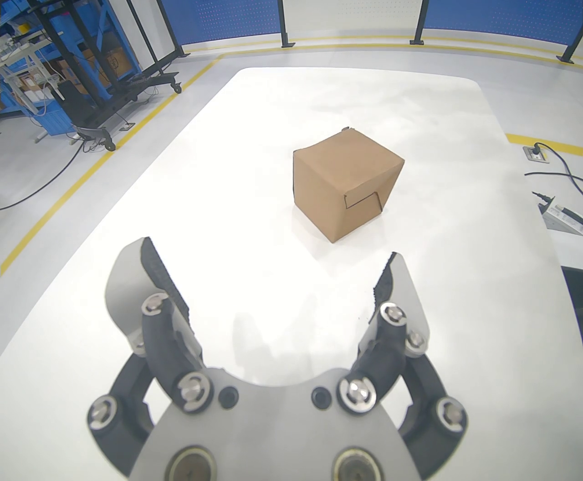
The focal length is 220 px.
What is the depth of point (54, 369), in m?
0.206
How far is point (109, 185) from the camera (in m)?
1.421
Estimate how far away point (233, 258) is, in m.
0.261
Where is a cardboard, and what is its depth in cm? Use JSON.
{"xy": [345, 177], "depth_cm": 21.0}
